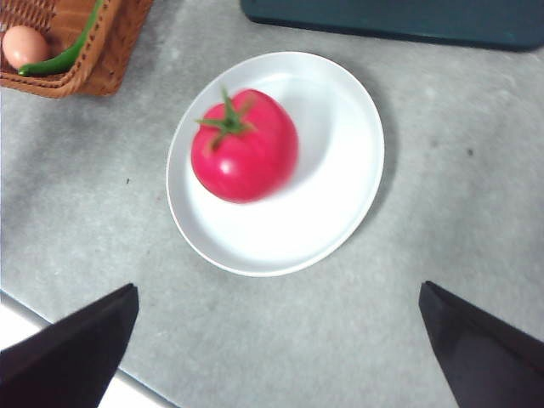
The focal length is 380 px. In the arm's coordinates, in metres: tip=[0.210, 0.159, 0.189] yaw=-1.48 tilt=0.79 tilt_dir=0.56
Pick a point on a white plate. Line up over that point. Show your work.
White plate: at (274, 235)
Going straight down, the gripper lands at: (376, 313)
Offset right in the image ≈ -0.073 m
Offset up in the image ≈ 0.059 m
Image right, in the arm's axes = (cos(yaw), sin(yaw)) = (cos(-1.48), sin(-1.48)) = (0.091, -0.996)
Image up, in the arm's axes = (-sin(yaw), cos(yaw)) = (0.996, 0.091)
Move = offset right * image right + offset up * image up = -0.073 * (0.091, -0.996) + 0.059 * (0.996, 0.091) = (0.052, 0.078) m
Goal = tip + move = (0.210, 0.159) + (0.052, 0.078) = (0.262, 0.237) m
Length of the move = sqrt(0.052^2 + 0.078^2) = 0.094 m
Lined up to begin with (within 0.02 m)? 0.094 >= 0.02, so no
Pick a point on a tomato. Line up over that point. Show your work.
Tomato: at (244, 150)
Going straight down, the gripper lands at: (376, 313)
Offset right in the image ≈ -0.064 m
Offset up in the image ≈ 0.100 m
Image right, in the arm's axes = (cos(yaw), sin(yaw)) = (cos(-1.48), sin(-1.48)) = (0.091, -0.996)
Image up, in the arm's axes = (-sin(yaw), cos(yaw)) = (0.996, 0.091)
Move = offset right * image right + offset up * image up = -0.064 * (0.091, -0.996) + 0.100 * (0.996, 0.091) = (0.094, 0.073) m
Goal = tip + move = (0.210, 0.159) + (0.094, 0.073) = (0.304, 0.232) m
Length of the move = sqrt(0.094^2 + 0.073^2) = 0.119 m
Lined up to begin with (within 0.02 m)? 0.119 >= 0.02, so no
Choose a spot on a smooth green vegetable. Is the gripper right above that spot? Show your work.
Smooth green vegetable: at (59, 64)
Going straight down, the gripper lands at: (376, 313)
Offset right in the image ≈ -0.280 m
Offset up in the image ≈ 0.236 m
Image right, in the arm's axes = (cos(yaw), sin(yaw)) = (cos(-1.48), sin(-1.48)) = (0.091, -0.996)
Image up, in the arm's axes = (-sin(yaw), cos(yaw)) = (0.996, 0.091)
Move = offset right * image right + offset up * image up = -0.280 * (0.091, -0.996) + 0.236 * (0.996, 0.091) = (0.210, 0.300) m
Goal = tip + move = (0.210, 0.159) + (0.210, 0.300) = (0.420, 0.459) m
Length of the move = sqrt(0.210^2 + 0.300^2) = 0.366 m
Lined up (within 0.02 m)? 0.366 >= 0.02, so no
